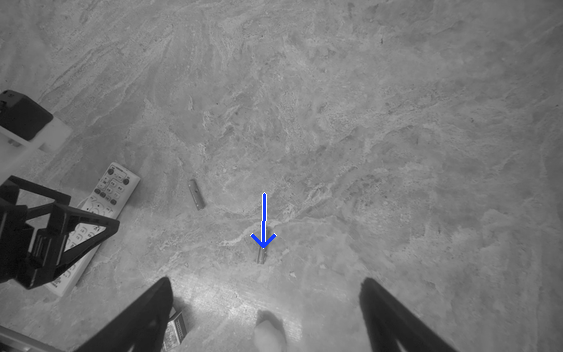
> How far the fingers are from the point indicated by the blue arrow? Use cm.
18.6cm
